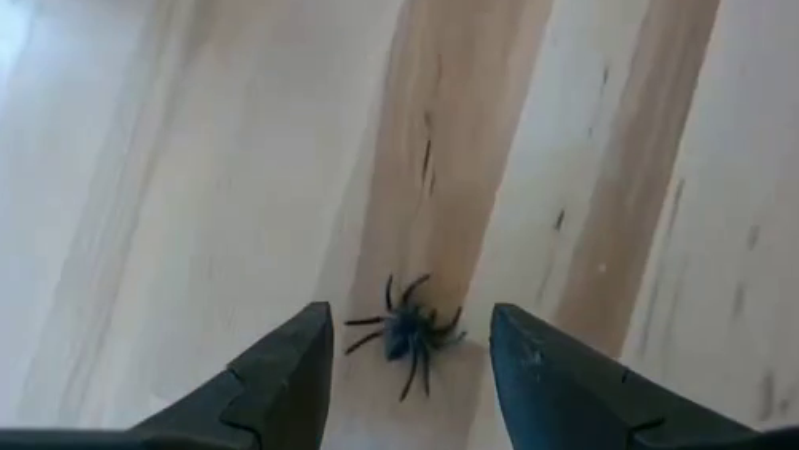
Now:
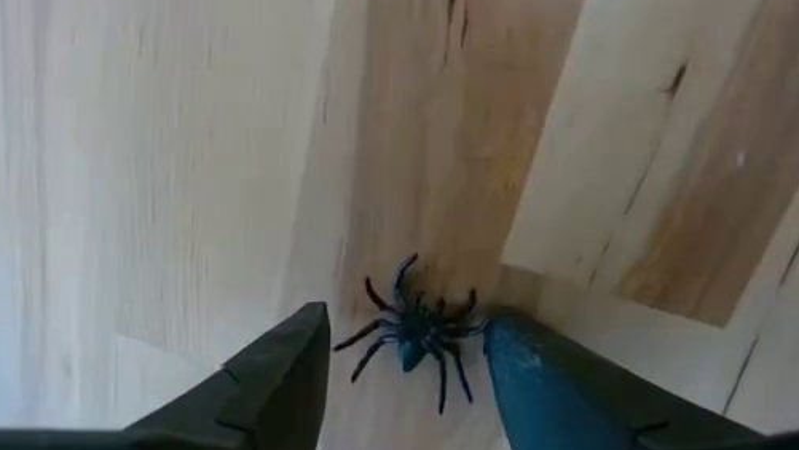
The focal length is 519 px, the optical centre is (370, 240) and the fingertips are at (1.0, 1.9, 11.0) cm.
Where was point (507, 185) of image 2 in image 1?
[460, 282]
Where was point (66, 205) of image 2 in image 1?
[138, 285]
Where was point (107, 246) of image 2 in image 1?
[164, 315]
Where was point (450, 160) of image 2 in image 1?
[423, 261]
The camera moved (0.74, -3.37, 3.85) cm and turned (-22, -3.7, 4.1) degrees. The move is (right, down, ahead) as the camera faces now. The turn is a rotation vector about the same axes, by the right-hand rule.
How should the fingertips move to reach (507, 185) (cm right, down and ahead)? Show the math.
Same point in image 1: (460, 282)
Lens distortion: small
With the camera's turn undone = (460, 282) rotated by (22, 3.7, -4.1) degrees = (496, 68)
Disparity in y = 68 - 185 = -117 px
Pixels from centre = 68 - 240 = -172 px
Depth = (focal length * move down - pixels from centre * move ahead) / disparity = (519 * (-3.37) - (-172) * 3.85) / (-117) = (-1749.03 - (-662.2)) / (-117) = -1086.83 / (-117) = 9.3 cm
Right of the camera = (x - centre x) * depth / focal length = (507 - 370) * 9.3 / 519 = 2.5 cm
Down from the camera = (y - centre y) * depth / focal length = (185 - 240) * 9.3 / 519 = -1.0 cm
Offset = (right, down, depth) - fingertips = (2.5, -1.0, 9.3) - (1.0, 1.9, 11.0) = (1.5, -2.9, -1.7) cm
Between the fingers? no
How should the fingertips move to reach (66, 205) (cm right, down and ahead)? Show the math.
Same point in image 1: (138, 285)
Lens distortion: small
With the camera's turn undone = (138, 285) rotated by (22, 3.7, -4.1) degrees = (167, 98)
Disparity in y = 98 - 205 = -107 px
Pixels from centre = 98 - 240 = -142 px
Depth = (focal length * move down - pixels from centre * move ahead) / disparity = (519 * (-3.37) - (-142) * 3.85) / (-107) = (-1749.03 - (-546.7)) / (-107) = -1202.33 / (-107) = 11.2 cm
Right of the camera = (x - centre x) * depth / focal length = (66 - 370) * 11.2 / 519 = -6.6 cm
Down from the camera = (y - centre y) * depth / focal length = (205 - 240) * 11.2 / 519 = -0.8 cm
Offset = (right, down, depth) - fingertips = (-6.6, -0.8, 11.2) - (1.0, 1.9, 11.0) = (-7.6, -2.7, 0.2) cm
Between the fingers? no
